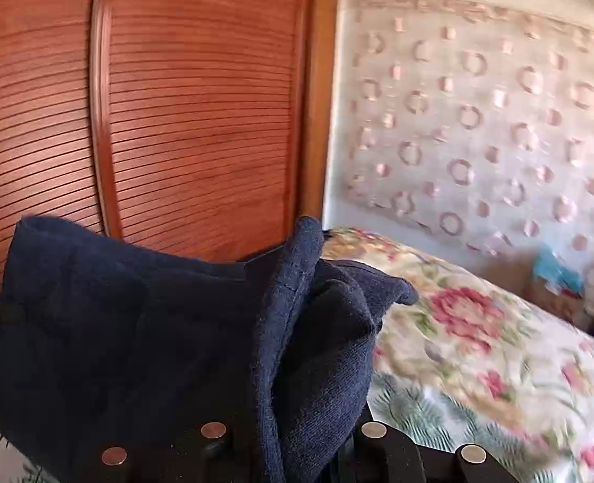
Prompt: Between the wooden wardrobe @ 82,109 and the floral cover @ 481,348, how far is it?
Response: approx. 1.16 m

Prompt: Between the spot at pixel 53,397 and the spot at pixel 537,252, how far is it?
Response: approx. 1.88 m

Prompt: Between the spot at pixel 501,104 and the spot at pixel 526,193, how far is it?
Response: approx. 0.46 m

Prompt: Between the spot at pixel 397,341 and the spot at pixel 280,221, how far is it?
Response: approx. 0.68 m

Prompt: From the camera, how far is the wooden wardrobe @ 82,109?
Response: approx. 0.60 m

